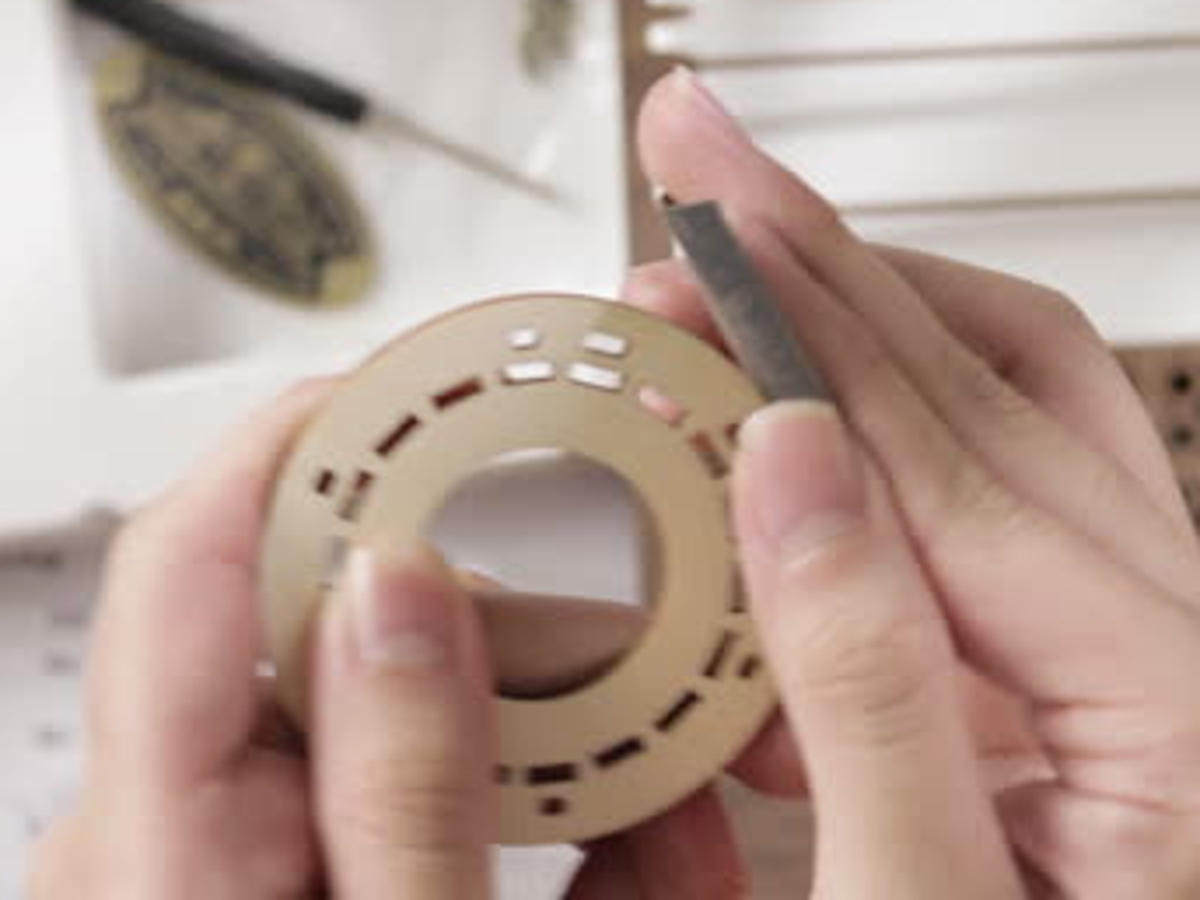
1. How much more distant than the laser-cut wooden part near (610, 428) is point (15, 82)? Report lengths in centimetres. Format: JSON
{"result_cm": 13.4}
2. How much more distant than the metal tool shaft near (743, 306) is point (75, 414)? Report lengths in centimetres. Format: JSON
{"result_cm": 14.6}
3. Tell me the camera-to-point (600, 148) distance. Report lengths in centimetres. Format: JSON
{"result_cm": 43.5}
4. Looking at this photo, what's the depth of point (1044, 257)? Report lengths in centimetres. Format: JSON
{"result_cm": 43.1}
